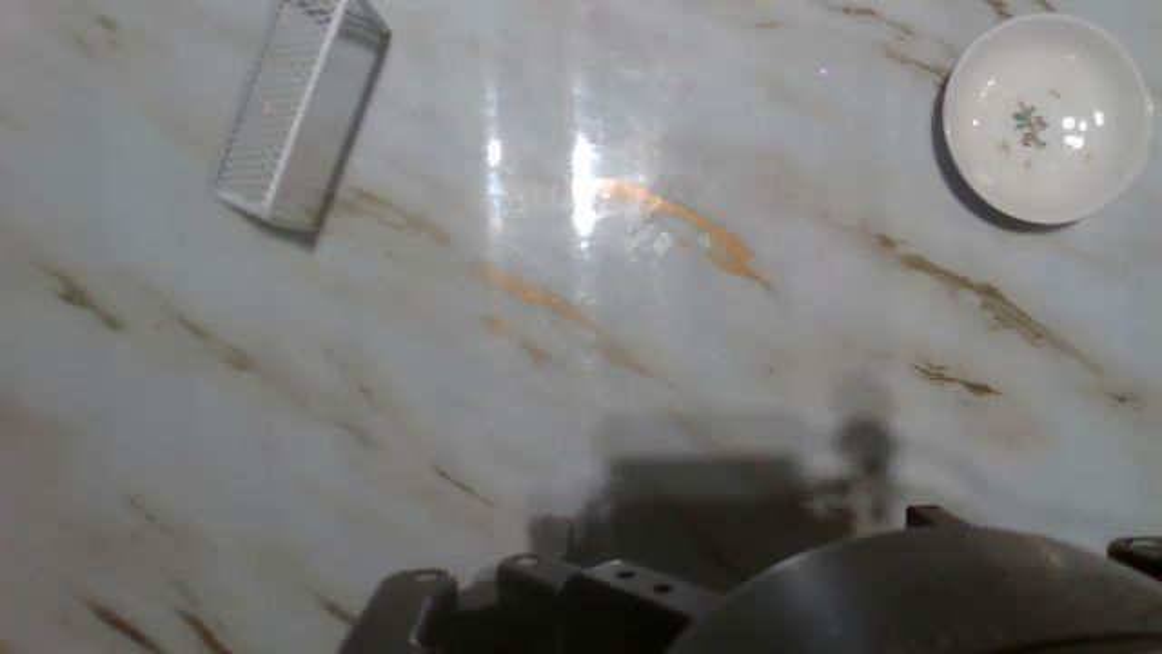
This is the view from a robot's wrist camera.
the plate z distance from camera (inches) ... 16
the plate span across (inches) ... 4
